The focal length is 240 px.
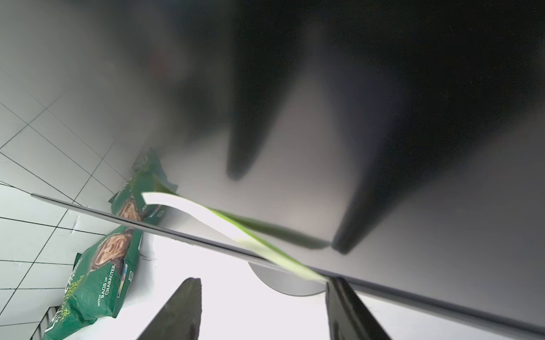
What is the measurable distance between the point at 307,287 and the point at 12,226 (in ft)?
1.993

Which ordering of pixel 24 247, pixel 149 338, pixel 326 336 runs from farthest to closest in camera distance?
pixel 24 247 → pixel 326 336 → pixel 149 338

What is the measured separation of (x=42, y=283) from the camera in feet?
1.834

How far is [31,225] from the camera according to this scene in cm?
50.3

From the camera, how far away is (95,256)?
19.17 inches

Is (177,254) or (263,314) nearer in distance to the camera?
(263,314)

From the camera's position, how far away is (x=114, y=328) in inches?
18.20

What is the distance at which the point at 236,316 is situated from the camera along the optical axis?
0.355 m

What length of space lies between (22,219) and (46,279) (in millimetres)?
164

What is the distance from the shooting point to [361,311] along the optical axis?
7.9 cm

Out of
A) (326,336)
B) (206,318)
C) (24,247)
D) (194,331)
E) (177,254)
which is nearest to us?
(194,331)

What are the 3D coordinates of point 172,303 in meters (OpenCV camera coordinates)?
(-0.032, 0.039, 0.076)

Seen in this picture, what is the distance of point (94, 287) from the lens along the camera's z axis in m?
0.432

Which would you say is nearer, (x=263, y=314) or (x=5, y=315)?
(x=263, y=314)

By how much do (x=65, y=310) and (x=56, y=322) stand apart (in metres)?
0.042

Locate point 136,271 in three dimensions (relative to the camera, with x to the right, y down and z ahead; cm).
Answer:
(-28.0, 19.2, 49.0)

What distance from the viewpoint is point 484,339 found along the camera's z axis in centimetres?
23.4

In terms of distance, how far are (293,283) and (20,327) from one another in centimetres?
69.6

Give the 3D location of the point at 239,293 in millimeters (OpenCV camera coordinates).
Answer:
(-51, 171, 366)

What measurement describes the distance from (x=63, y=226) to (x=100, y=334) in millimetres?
248

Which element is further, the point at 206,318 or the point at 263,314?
the point at 206,318

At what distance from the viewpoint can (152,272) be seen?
46.8 centimetres
